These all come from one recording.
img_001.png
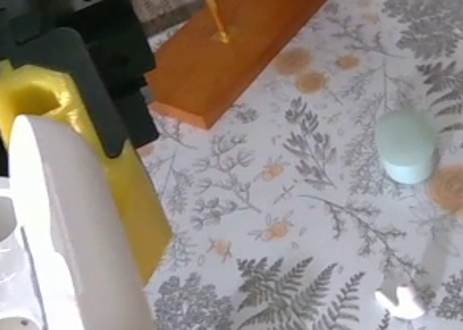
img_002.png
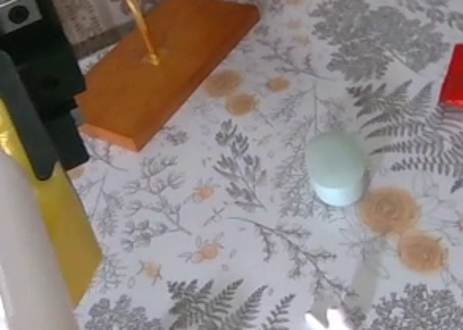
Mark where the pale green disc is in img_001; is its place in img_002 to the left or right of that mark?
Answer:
left
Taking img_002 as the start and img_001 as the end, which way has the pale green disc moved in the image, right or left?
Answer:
right
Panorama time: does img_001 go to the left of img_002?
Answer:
yes
